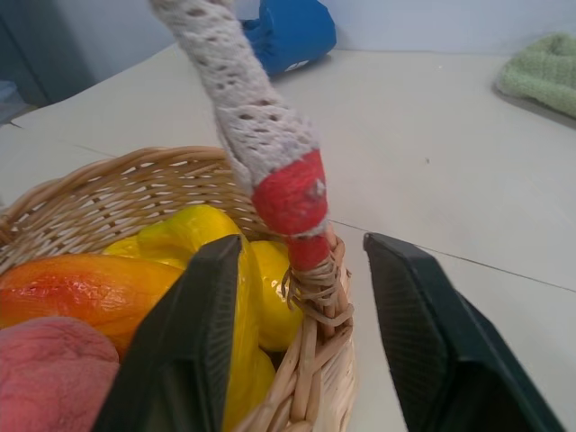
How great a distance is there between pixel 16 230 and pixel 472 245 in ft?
0.962

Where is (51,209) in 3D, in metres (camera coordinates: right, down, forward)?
(-0.134, -0.003, 0.205)

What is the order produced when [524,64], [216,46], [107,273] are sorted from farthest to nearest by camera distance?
[524,64] → [107,273] → [216,46]

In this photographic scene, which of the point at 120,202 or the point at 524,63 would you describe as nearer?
the point at 120,202

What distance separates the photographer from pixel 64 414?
0.110 m

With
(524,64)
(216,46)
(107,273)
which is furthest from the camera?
(524,64)

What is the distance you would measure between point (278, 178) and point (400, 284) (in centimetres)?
3.6

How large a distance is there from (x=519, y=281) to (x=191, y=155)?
22.7 centimetres

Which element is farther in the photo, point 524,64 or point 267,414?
point 524,64

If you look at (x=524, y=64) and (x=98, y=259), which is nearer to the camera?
(x=98, y=259)

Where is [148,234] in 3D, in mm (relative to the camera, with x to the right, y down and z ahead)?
(-77, 12, 203)

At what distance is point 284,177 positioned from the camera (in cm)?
8.3

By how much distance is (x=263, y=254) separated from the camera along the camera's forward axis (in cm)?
20.9

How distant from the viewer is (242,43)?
3.21 inches

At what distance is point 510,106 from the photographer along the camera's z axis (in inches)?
15.08

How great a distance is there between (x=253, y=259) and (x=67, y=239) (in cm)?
11.9

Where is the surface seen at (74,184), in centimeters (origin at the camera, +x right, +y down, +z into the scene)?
(-12.3, -1.7, 20.9)

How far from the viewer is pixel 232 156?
0.281ft

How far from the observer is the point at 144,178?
0.227m

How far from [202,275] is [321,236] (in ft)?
0.112

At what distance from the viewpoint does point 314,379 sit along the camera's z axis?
112mm

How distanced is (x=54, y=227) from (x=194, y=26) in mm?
181

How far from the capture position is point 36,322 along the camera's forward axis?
13.2cm
